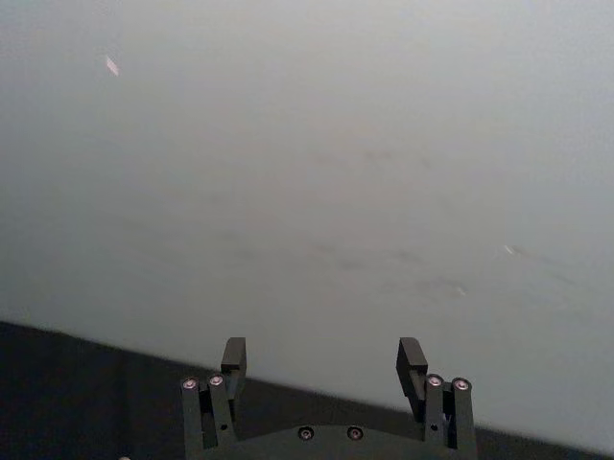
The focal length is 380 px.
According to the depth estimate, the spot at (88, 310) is 51 centimetres from the camera.
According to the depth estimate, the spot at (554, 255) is 36 centimetres from the camera.
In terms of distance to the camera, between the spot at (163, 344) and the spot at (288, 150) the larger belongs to the spot at (163, 344).
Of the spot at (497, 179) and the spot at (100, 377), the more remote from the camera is the spot at (100, 377).
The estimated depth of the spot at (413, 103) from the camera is 36 centimetres.
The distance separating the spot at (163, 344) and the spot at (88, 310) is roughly 12 centimetres.
